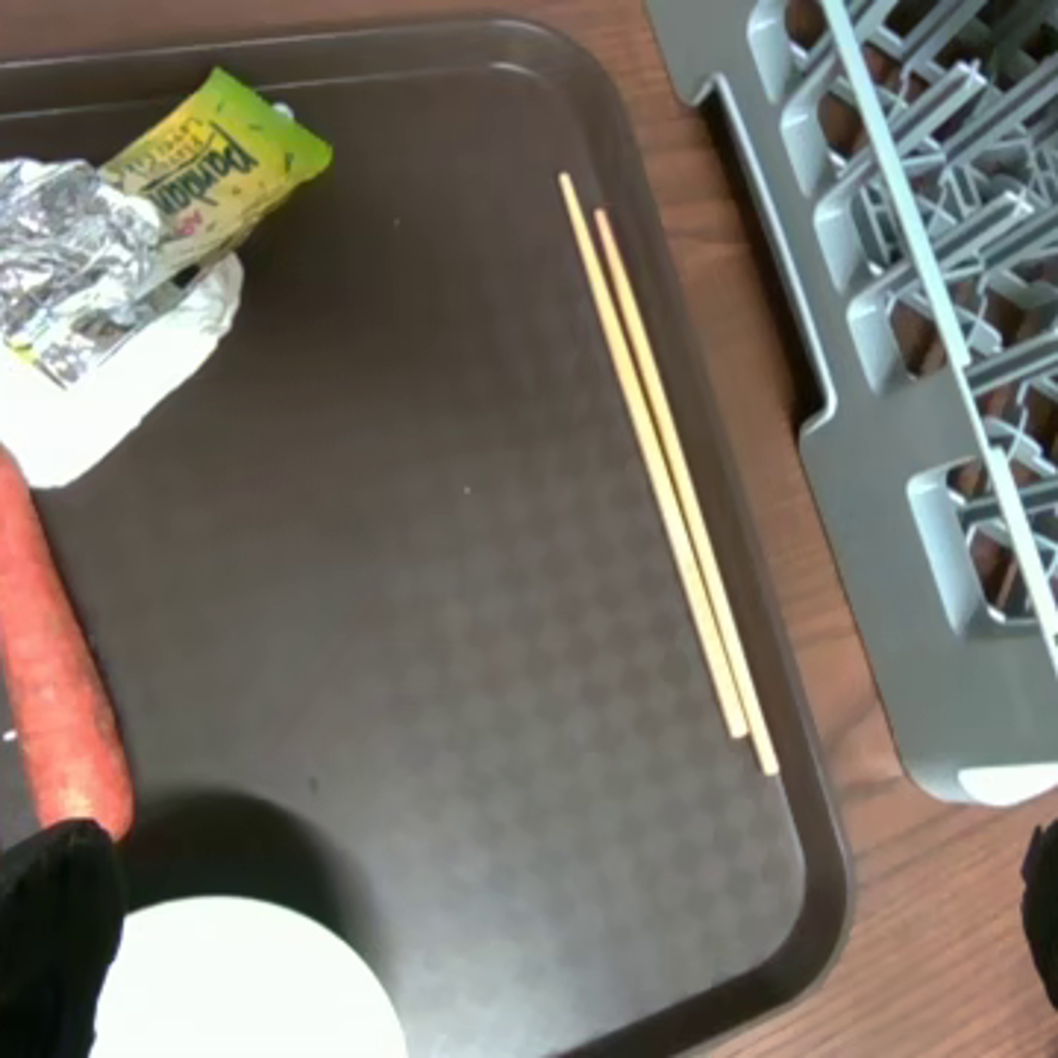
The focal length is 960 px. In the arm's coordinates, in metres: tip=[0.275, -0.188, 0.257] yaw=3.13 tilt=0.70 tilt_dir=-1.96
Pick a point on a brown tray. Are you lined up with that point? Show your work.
Brown tray: at (442, 765)
Going straight down, the gripper lands at: (358, 750)
Offset right in the picture ≈ 0.030 m
Offset up in the picture ≈ -0.006 m
Picture right, in the arm's axes = (cos(yaw), sin(yaw)) = (cos(3.13), sin(3.13)) = (-1.000, 0.012)
Picture up, in the arm's axes = (-sin(yaw), cos(yaw)) = (-0.012, -1.000)
Move = offset right × picture right + offset up × picture up = 0.030 × (-1.000, 0.012) + (-0.006) × (-0.012, -1.000) = (-0.030, 0.006) m
New position = tip + move = (0.275, -0.188) + (-0.030, 0.006) = (0.245, -0.182) m
Distance to move = √((-0.030)² + 0.006²) = 0.031 m
Lined up (within 0.02 m)? 0.031 ≥ 0.02, so no
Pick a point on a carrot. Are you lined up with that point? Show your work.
Carrot: at (57, 700)
Going straight down, the gripper lands at: (358, 750)
Offset right in the picture ≈ -0.095 m
Offset up in the picture ≈ 0.016 m
Picture right, in the arm's axes = (cos(yaw), sin(yaw)) = (cos(3.13), sin(3.13)) = (-1.000, 0.012)
Picture up, in the arm's axes = (-sin(yaw), cos(yaw)) = (-0.012, -1.000)
Move = offset right × picture right + offset up × picture up = -0.095 × (-1.000, 0.012) + 0.016 × (-0.012, -1.000) = (0.095, -0.017) m
New position = tip + move = (0.275, -0.188) + (0.095, -0.017) = (0.370, -0.205) m
Distance to move = √(0.095² + (-0.017)²) = 0.097 m
Lined up (within 0.02 m)? 0.097 ≥ 0.02, so no
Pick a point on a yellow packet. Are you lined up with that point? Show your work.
Yellow packet: at (227, 157)
Going straight down, the gripper lands at: (358, 750)
Offset right in the picture ≈ -0.057 m
Offset up in the picture ≈ 0.207 m
Picture right, in the arm's axes = (cos(yaw), sin(yaw)) = (cos(3.13), sin(3.13)) = (-1.000, 0.012)
Picture up, in the arm's axes = (-sin(yaw), cos(yaw)) = (-0.012, -1.000)
Move = offset right × picture right + offset up × picture up = -0.057 × (-1.000, 0.012) + 0.207 × (-0.012, -1.000) = (0.055, -0.208) m
New position = tip + move = (0.275, -0.188) + (0.055, -0.208) = (0.330, -0.396) m
Distance to move = √(0.055² + (-0.208)²) = 0.215 m
Lined up (within 0.02 m)? 0.215 ≥ 0.02, so no
